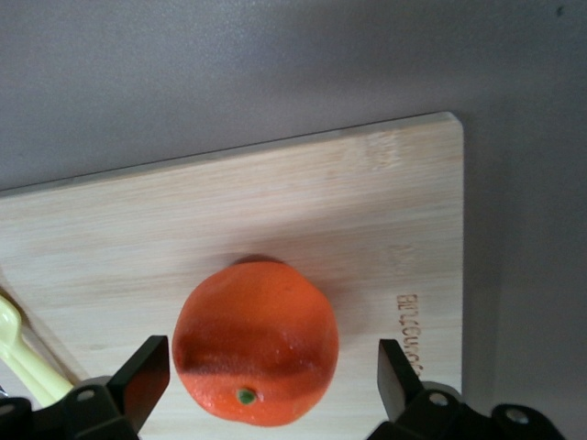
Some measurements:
Query: How much higher or lower than the tool line is the wooden cutting board at x=367, y=211, as seen by the wrist camera?
Result: 6.8 cm up
Query: What up/down adjustment of the end effector, in its own frame, centers it on the orange at x=256, y=344?
Result: 1.9 cm up
